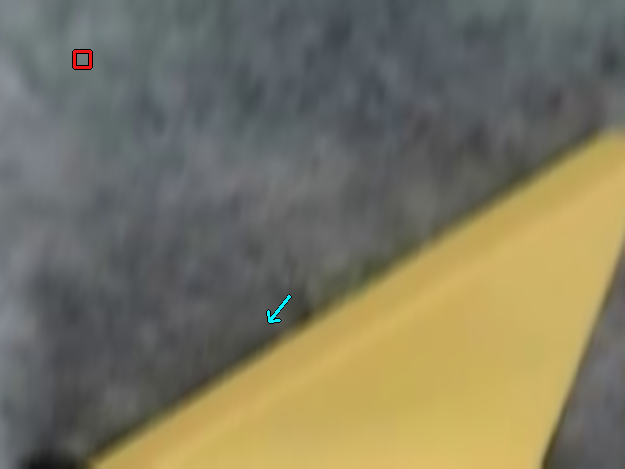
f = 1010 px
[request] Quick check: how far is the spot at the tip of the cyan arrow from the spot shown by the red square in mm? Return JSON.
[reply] {"result_mm": 32}
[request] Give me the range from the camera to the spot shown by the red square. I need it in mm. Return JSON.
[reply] {"result_mm": 92}
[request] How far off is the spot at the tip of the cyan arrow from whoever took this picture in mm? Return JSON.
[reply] {"result_mm": 105}
